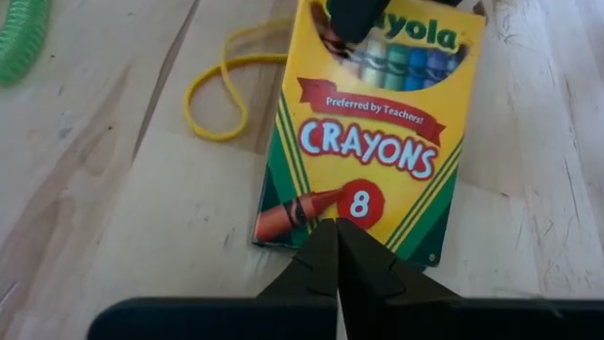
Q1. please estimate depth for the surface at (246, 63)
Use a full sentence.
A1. The z-distance from the camera to the surface at (246, 63) is 4.8 inches.

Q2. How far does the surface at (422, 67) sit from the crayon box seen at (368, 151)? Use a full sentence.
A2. The real-world distance between the crayon box seen at (368, 151) and the surface at (422, 67) is approximately 1.4 inches.

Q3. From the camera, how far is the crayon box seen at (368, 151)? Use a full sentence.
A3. From where the picture was taken, the crayon box seen at (368, 151) is about 4.1 inches away.

